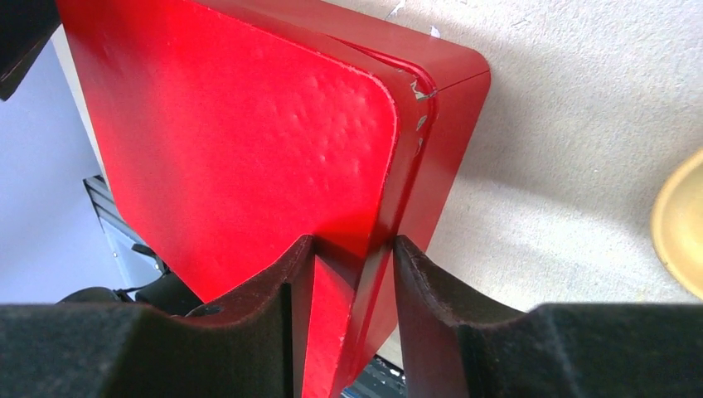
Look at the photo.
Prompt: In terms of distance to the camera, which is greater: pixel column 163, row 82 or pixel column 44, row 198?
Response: pixel column 44, row 198

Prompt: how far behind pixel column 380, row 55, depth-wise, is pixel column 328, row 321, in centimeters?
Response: 4.4 centimeters

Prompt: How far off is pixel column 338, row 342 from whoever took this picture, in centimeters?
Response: 16.4 centimeters

